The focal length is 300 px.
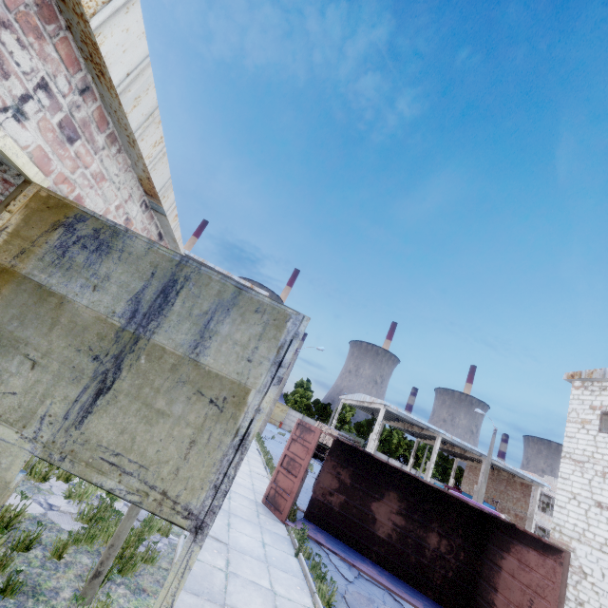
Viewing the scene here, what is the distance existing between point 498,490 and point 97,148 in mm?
51136

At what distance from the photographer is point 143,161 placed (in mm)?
3625

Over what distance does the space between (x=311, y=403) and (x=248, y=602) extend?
6186 cm

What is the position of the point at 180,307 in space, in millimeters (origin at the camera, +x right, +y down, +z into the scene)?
(-1029, 28, 2543)

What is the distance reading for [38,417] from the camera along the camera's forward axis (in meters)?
2.18

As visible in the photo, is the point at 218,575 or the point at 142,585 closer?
the point at 142,585

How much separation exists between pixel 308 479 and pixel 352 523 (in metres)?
9.73

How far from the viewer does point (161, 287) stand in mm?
2568

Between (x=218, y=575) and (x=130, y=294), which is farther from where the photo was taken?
(x=218, y=575)

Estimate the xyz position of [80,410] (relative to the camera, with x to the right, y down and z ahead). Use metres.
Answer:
(-1.64, 0.78, 2.22)

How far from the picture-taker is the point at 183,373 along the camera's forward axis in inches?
94.3

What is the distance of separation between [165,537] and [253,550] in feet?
7.65

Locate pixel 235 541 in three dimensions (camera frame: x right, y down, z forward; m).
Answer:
(-1.66, 5.70, 7.31)

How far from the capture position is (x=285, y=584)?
21.4ft

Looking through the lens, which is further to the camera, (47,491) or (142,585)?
(47,491)

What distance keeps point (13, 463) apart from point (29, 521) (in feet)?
14.1

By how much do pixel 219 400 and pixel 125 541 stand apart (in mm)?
4562

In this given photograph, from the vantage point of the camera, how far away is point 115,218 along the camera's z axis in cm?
404

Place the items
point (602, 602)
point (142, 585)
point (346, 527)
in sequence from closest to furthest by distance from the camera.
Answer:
point (142, 585) → point (346, 527) → point (602, 602)

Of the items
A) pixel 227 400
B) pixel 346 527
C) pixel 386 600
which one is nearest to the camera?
pixel 227 400

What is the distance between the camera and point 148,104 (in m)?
3.21

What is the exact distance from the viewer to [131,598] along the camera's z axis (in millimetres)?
4324

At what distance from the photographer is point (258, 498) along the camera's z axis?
11.2 metres
